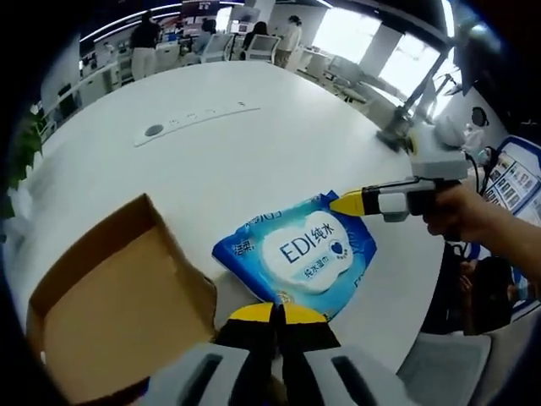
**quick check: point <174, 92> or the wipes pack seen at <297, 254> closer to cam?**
the wipes pack seen at <297, 254>

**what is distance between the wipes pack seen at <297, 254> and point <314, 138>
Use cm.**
28.8 centimeters

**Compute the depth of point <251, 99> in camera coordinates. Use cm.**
38.4 centimeters

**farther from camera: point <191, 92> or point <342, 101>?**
point <342, 101>

